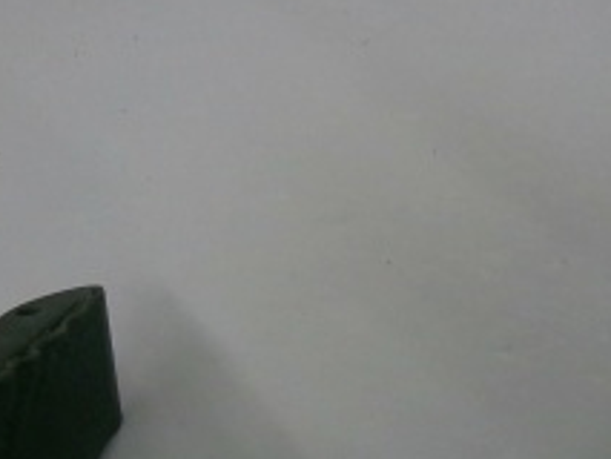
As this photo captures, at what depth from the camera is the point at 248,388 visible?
101 mm

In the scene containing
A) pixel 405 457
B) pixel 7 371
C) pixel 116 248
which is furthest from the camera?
pixel 116 248

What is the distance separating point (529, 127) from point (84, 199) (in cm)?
8.7

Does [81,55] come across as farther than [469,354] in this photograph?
Yes

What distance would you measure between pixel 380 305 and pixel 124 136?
0.06 m

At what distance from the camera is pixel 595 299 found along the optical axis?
0.10 meters

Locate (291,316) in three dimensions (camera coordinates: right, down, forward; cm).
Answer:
(-0.2, 1.5, 10.6)

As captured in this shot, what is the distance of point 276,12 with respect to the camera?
0.14m

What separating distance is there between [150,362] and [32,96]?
0.213ft

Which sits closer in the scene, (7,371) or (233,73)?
(7,371)

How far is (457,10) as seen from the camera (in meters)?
0.14

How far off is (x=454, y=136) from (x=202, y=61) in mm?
55

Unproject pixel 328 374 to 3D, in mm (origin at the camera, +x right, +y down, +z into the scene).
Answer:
(4, 24, 101)

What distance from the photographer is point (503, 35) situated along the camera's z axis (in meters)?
0.13

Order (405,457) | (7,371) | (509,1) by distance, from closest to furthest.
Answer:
(7,371) < (405,457) < (509,1)

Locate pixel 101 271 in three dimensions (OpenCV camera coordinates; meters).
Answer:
(-0.036, 0.008, 0.113)

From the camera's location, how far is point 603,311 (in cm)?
10.2

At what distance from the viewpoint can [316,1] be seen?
14.2 centimetres

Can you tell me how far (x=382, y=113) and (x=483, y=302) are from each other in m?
0.04

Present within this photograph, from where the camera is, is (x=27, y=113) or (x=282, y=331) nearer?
(x=282, y=331)

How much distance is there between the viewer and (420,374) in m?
0.10

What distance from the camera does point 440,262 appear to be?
0.357 feet
